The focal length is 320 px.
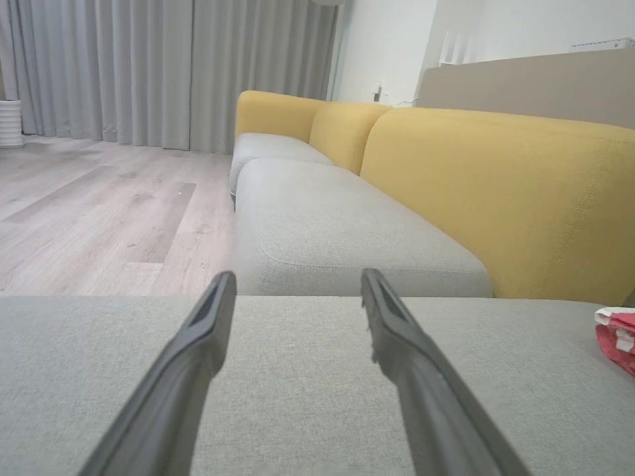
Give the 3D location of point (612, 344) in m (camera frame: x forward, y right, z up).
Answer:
(0.407, 0.370, -0.133)

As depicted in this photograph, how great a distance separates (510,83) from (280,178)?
2.993ft

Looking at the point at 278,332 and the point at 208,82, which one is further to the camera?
the point at 208,82

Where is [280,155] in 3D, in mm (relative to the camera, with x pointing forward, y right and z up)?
(1711, -194, 432)

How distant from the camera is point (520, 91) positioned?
1178 millimetres

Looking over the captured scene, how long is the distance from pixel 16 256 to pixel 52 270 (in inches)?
6.94

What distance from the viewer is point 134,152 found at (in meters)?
2.94

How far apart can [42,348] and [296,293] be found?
0.40 metres

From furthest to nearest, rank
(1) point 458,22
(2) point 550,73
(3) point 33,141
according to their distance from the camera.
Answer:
(3) point 33,141 → (1) point 458,22 → (2) point 550,73

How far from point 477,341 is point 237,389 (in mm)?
291

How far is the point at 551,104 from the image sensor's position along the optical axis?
105.5 cm

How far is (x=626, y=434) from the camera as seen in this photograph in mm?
290

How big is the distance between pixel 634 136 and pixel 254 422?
0.87 m

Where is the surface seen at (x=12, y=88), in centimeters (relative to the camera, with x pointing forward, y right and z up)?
(276.3, -283.5, 140.7)

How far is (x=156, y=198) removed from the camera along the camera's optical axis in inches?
73.00

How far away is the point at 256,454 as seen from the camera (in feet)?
0.72

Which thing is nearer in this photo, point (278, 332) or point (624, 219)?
point (278, 332)

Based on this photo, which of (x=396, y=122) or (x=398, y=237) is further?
(x=396, y=122)

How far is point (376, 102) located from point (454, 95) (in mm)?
871

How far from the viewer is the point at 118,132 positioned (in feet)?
10.64

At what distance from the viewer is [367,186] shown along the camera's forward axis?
128.3 cm

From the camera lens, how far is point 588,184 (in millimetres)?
647

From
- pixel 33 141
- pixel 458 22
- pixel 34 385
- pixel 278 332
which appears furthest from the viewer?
pixel 33 141
